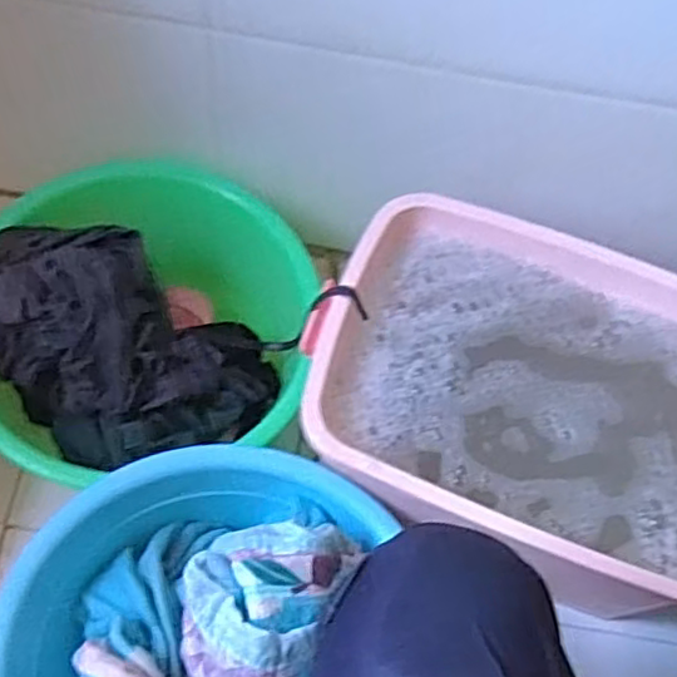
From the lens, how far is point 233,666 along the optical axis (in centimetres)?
61.1

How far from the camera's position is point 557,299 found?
810 millimetres

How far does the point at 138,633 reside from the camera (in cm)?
65.6

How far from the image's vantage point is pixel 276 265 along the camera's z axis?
2.950ft

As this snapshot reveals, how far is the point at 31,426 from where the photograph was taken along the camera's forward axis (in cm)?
84.7

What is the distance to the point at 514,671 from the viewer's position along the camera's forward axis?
394 millimetres

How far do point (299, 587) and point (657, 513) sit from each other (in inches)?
12.93

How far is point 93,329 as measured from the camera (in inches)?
29.95

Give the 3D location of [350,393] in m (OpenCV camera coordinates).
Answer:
(0.009, 0.053, 0.739)

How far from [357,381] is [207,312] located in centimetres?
27.2

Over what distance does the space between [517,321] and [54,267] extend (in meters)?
0.45

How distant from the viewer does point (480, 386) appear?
0.76m

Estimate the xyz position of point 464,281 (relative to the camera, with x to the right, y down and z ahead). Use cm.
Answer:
(11.9, -4.8, 81.1)

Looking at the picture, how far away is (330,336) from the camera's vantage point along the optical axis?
73.2 cm

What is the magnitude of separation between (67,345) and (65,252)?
9.0cm

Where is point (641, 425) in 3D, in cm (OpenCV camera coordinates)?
(27.8, 8.5, 75.7)
